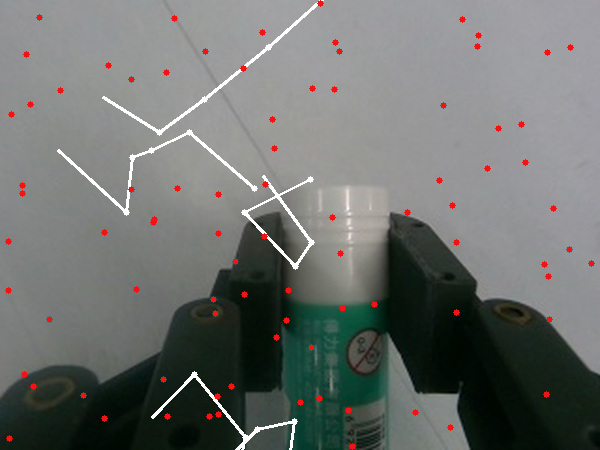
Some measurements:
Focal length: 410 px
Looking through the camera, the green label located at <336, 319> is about 8.6 cm away.
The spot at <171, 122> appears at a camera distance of 13.6 cm.
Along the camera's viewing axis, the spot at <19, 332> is 12.6 cm out.
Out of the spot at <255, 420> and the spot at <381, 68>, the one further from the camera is the spot at <381, 68>.
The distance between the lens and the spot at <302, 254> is 8.9 cm.
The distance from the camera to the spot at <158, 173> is 13.4 cm.
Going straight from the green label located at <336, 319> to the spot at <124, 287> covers 7.7 cm.
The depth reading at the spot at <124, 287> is 12.9 cm.
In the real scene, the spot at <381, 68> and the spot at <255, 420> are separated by 12.2 cm, point to point.
